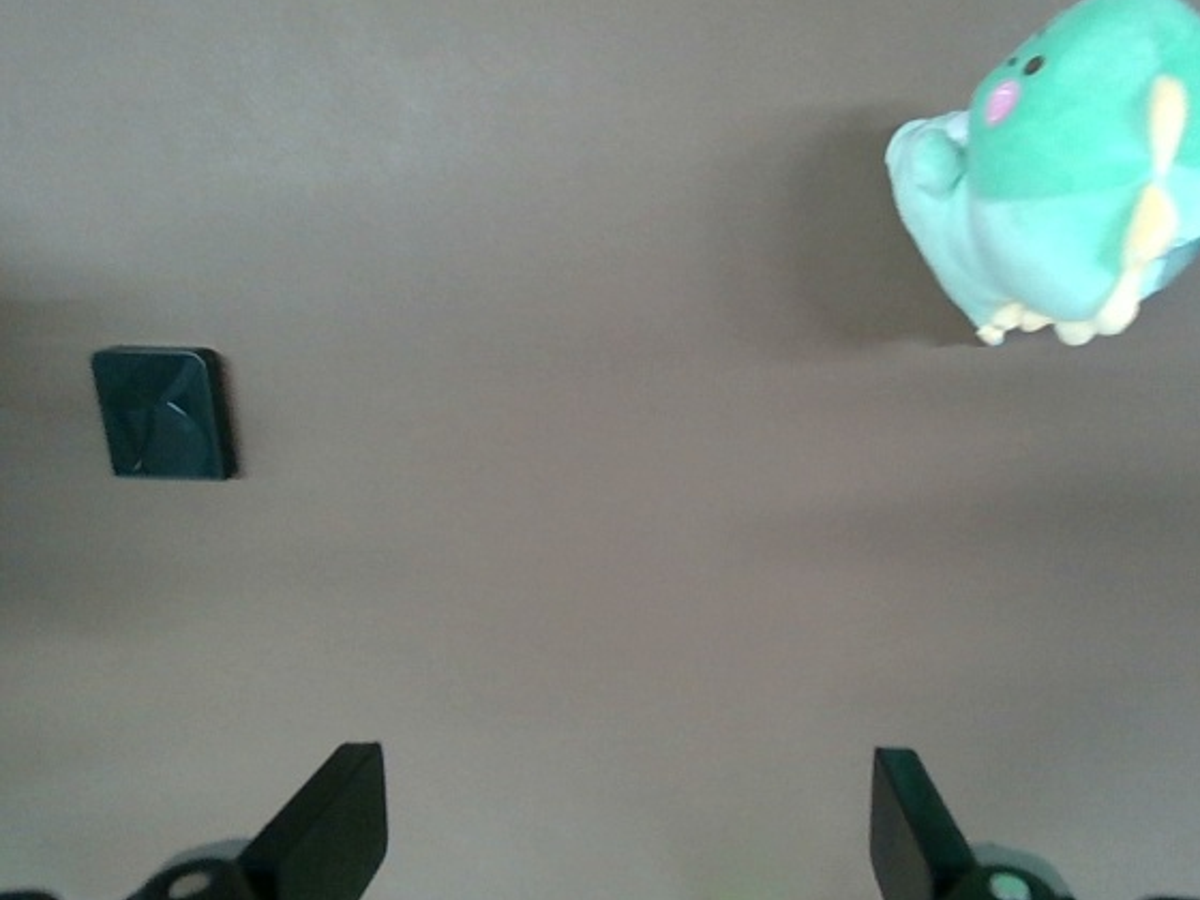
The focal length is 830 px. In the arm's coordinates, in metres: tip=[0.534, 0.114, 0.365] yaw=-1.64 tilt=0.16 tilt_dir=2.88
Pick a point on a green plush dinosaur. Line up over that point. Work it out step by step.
Green plush dinosaur: pixel (1059, 200)
Going straight down, the gripper lands at: (686, 400)
Offset right in the picture ≈ 0.150 m
Offset up in the picture ≈ 0.113 m
Picture right, in the arm's axes = (cos(yaw), sin(yaw)) = (cos(-1.64), sin(-1.64)) = (-0.069, -0.998)
Picture up, in the arm's axes = (-sin(yaw), cos(yaw)) = (0.998, -0.069)
Move = offset right × picture right + offset up × picture up = 0.150 × (-0.069, -0.998) + 0.113 × (0.998, -0.069) = (0.102, -0.157) m
Target = tip + move = (0.534, 0.114) + (0.102, -0.157) = (0.636, -0.043) m
Length of the move = √(0.102² + (-0.157)²) = 0.187 m
Already lined up (within 0.02 m)? 0.187 ≥ 0.02, so no
